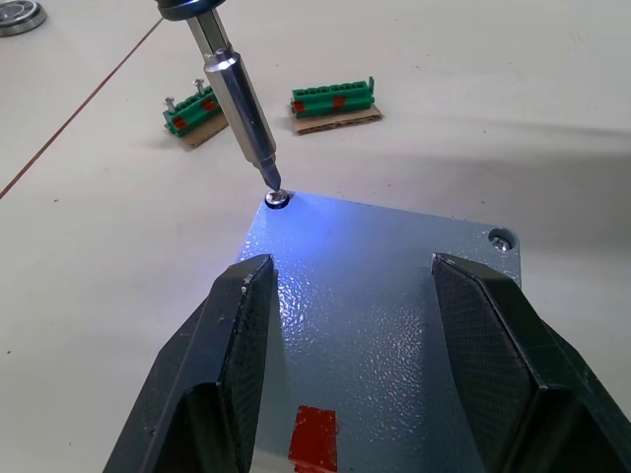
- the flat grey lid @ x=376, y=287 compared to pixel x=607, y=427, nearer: pixel x=607, y=427
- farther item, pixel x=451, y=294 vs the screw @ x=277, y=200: screw @ x=277, y=200
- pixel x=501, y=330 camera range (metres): 0.064
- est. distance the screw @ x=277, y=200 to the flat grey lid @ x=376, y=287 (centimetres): 3.7
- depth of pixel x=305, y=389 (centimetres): 8.8
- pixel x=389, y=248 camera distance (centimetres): 11.1
